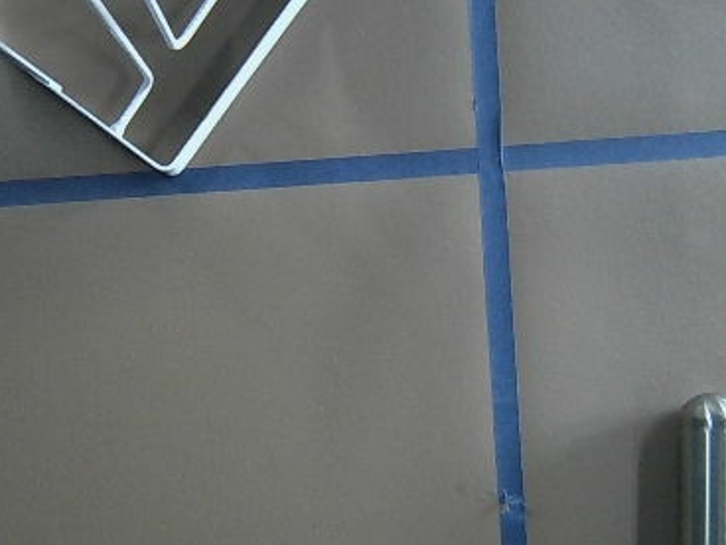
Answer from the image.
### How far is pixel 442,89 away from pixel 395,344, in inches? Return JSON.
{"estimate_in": 3.9}

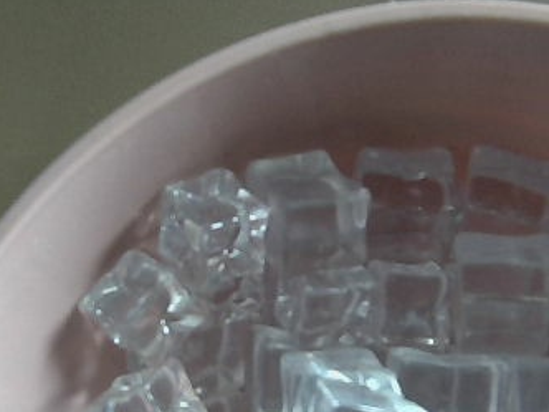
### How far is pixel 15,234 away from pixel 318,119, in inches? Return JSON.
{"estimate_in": 2.7}

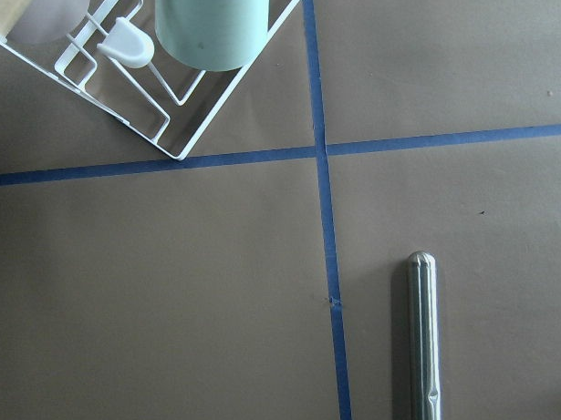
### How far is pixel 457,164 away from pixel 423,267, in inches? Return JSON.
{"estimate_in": 3.8}

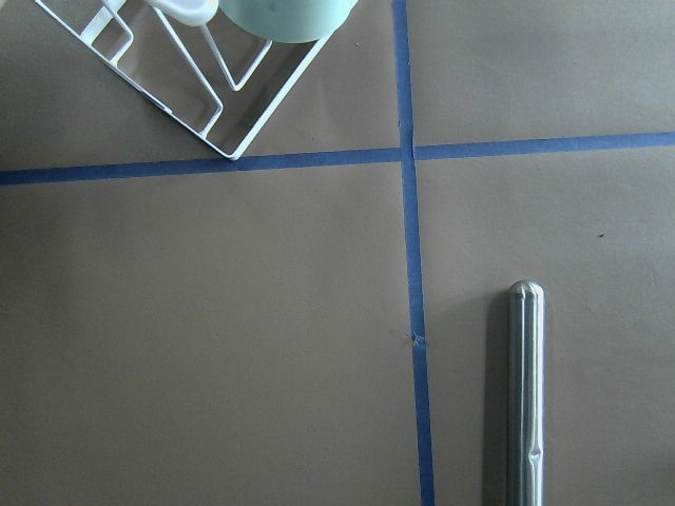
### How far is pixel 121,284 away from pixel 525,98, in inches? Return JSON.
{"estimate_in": 12.3}

